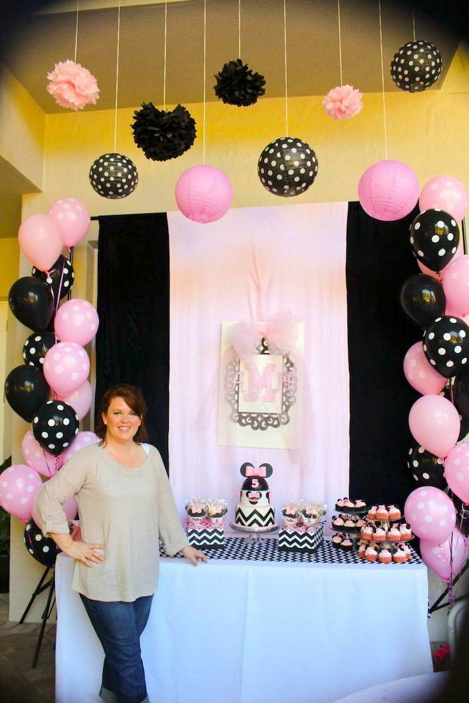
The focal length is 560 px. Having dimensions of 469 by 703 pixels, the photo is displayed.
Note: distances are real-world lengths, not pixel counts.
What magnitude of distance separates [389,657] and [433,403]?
107 centimetres

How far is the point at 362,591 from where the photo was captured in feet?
7.57

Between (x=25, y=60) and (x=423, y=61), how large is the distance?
7.02ft

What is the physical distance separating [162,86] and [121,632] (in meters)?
2.96

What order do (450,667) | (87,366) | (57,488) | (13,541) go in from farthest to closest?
(13,541)
(87,366)
(57,488)
(450,667)

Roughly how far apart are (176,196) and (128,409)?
1.12m

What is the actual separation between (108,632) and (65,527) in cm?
40

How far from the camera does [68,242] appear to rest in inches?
124

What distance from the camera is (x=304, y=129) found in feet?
11.4

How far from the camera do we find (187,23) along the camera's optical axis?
288 centimetres

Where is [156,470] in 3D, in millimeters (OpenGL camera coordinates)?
(-308, -471, -2223)

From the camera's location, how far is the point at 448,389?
2723 mm

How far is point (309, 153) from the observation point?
250cm

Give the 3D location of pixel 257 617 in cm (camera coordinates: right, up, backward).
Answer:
(9, -109, -231)

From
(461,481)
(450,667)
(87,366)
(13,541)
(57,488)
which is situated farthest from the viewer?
(13,541)

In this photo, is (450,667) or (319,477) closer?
(450,667)

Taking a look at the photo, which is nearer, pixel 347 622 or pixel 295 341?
pixel 347 622

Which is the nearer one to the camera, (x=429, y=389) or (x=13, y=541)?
(x=429, y=389)

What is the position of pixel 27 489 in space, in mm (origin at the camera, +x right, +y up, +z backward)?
(-1053, -701, -2855)

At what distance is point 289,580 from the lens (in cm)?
234

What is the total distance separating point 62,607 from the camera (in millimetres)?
2418

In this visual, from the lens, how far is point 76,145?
367 centimetres

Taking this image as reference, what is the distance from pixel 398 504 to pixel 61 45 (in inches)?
119
